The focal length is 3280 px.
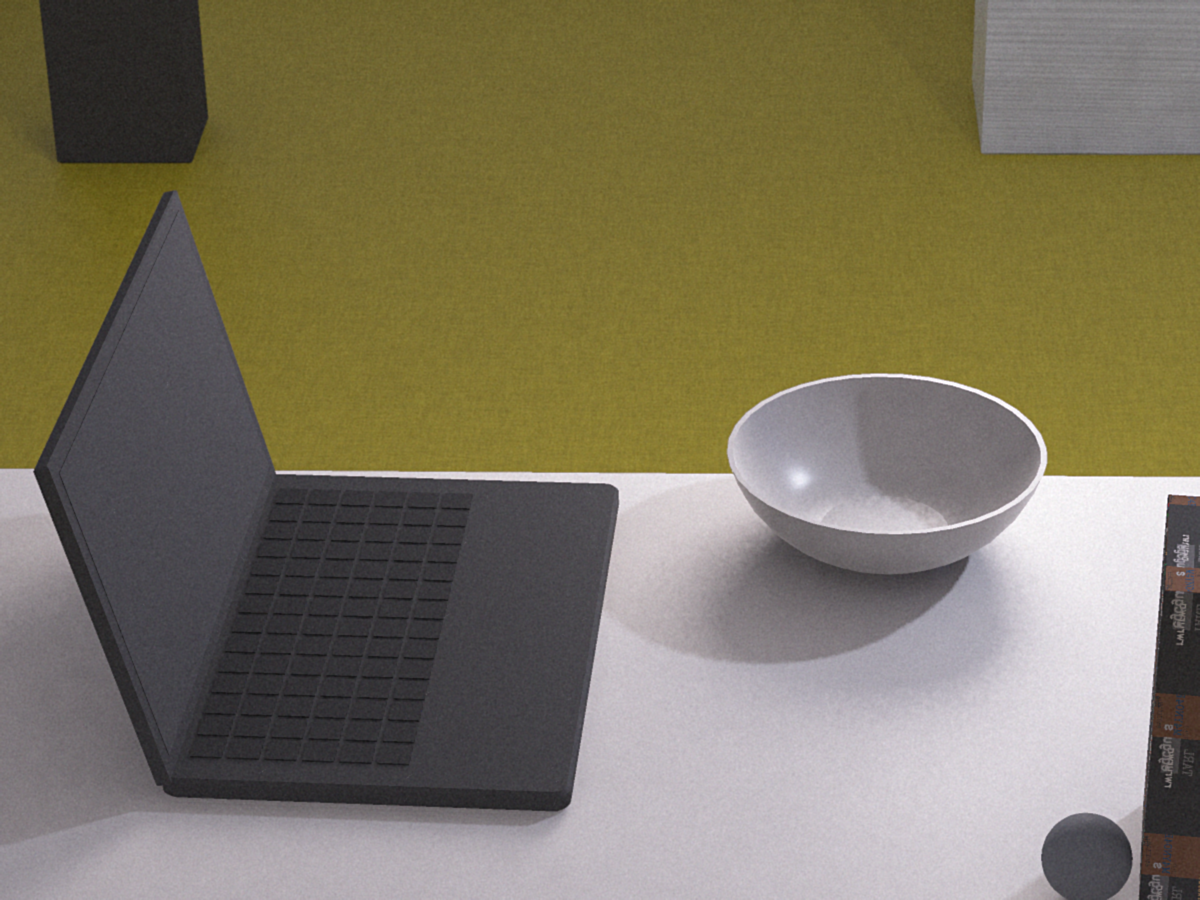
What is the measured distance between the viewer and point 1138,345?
341.0cm

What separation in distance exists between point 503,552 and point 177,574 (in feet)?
0.663

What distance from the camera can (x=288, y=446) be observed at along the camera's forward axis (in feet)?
10.700

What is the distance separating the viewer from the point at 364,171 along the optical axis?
3813 mm

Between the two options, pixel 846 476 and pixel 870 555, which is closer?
pixel 870 555

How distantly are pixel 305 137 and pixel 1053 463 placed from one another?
1122 millimetres

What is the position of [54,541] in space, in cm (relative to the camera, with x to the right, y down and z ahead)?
(-30.8, 5.2, 185.1)

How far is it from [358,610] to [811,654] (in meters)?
0.244

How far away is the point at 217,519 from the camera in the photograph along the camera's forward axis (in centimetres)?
177.1

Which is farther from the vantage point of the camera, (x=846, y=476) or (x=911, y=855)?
(x=846, y=476)

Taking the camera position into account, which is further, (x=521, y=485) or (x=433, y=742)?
(x=521, y=485)

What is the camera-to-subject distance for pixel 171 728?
1643 mm

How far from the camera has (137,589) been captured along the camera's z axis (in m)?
1.631

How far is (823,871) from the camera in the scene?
5.168 feet

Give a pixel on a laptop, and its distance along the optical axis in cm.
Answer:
(312, 583), 178.4 cm

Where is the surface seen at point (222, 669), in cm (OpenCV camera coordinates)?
(-19.7, 11.5, 171.2)

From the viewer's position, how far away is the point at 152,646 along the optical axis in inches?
64.47

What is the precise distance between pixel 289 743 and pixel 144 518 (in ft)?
0.445
